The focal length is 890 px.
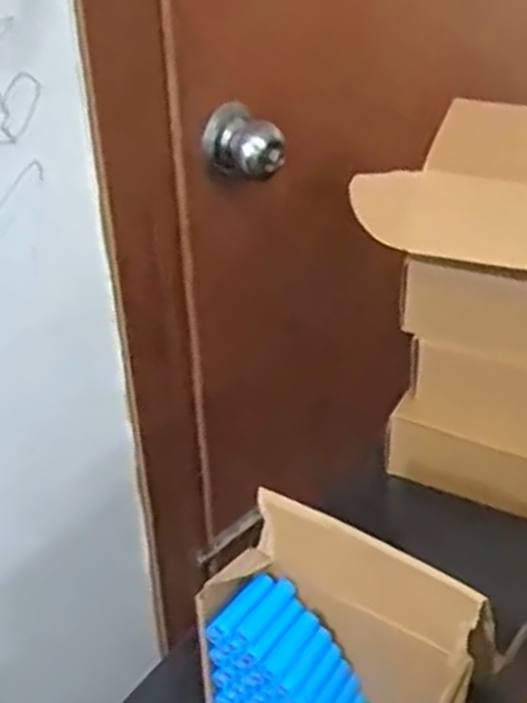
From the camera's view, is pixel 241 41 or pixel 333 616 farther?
pixel 241 41

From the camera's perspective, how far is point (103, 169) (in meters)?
0.756

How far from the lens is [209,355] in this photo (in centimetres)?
105.9

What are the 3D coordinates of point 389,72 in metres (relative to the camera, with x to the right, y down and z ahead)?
(0.142, -0.314, 1.003)

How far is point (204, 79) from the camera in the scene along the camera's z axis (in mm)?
792

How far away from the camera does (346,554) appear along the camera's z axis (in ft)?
1.889

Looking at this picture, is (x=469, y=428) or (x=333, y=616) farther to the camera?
(x=469, y=428)

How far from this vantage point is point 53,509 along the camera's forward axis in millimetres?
906

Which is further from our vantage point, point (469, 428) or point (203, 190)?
point (203, 190)

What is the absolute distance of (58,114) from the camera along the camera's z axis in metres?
0.702

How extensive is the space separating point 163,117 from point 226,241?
0.695ft

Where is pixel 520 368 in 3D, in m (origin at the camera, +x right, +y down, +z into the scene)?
(0.216, 0.014, 0.741)

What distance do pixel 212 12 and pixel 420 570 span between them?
1.642 ft

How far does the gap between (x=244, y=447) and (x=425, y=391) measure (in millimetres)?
425

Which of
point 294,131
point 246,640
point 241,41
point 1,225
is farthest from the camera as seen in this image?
point 294,131

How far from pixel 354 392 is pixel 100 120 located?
56.3 cm

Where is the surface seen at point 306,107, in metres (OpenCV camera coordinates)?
(0.045, -0.251, 0.924)

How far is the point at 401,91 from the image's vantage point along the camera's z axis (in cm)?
103.2

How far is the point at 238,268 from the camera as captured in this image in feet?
3.280

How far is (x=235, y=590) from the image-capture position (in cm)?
56.8

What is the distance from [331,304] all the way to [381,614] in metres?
0.571

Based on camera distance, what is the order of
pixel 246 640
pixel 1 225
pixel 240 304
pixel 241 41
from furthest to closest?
pixel 240 304
pixel 241 41
pixel 1 225
pixel 246 640

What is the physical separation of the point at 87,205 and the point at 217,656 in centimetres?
39.2
